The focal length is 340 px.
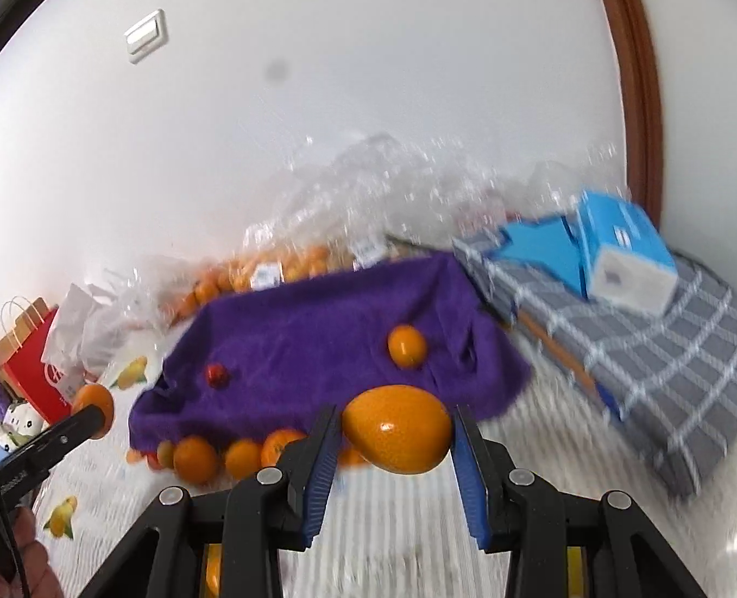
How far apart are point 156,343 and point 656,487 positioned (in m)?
0.609

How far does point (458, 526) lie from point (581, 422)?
11.3 cm

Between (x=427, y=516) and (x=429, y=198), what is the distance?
0.413 meters

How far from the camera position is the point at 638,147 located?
1.281 feet

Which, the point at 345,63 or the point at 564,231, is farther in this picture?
the point at 345,63

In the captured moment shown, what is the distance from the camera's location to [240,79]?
0.423 metres

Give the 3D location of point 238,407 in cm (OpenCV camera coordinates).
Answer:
(-12.4, 9.9, 28.6)

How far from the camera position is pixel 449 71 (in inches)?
16.20

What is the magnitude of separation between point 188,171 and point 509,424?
1.973 ft

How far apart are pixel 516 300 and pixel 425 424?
201 mm

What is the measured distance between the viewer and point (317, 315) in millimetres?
386

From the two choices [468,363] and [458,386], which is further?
[468,363]

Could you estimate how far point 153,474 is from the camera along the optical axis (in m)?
0.236

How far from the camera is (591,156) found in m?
0.437

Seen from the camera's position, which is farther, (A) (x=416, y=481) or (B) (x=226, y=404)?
(B) (x=226, y=404)

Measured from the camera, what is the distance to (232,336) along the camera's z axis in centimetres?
39.4

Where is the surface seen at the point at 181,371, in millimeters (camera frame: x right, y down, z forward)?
(-215, 77, 331)

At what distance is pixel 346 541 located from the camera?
165 millimetres

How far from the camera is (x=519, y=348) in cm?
27.0

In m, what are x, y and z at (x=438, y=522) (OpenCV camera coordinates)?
(0.040, 0.133, 0.163)

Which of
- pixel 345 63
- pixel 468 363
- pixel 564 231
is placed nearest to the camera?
pixel 468 363

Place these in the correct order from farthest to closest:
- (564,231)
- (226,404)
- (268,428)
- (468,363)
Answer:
(564,231), (226,404), (468,363), (268,428)

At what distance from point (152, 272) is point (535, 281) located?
18.72 inches
